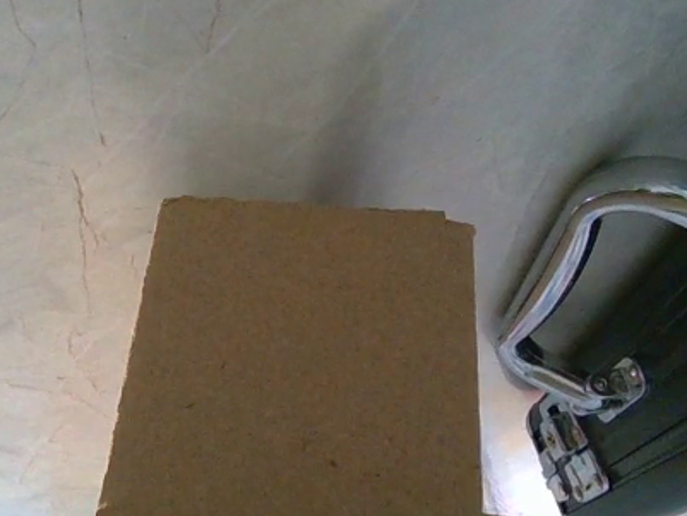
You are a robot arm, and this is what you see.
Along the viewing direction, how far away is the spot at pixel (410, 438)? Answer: Roughly 8.2 cm
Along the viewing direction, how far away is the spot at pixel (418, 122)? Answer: Roughly 12.5 cm
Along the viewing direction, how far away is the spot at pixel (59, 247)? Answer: Roughly 12.4 cm
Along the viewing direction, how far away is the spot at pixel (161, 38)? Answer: Roughly 9.3 cm
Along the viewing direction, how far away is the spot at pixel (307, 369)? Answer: Roughly 8.5 cm
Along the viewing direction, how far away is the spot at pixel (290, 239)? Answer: Roughly 9.4 cm
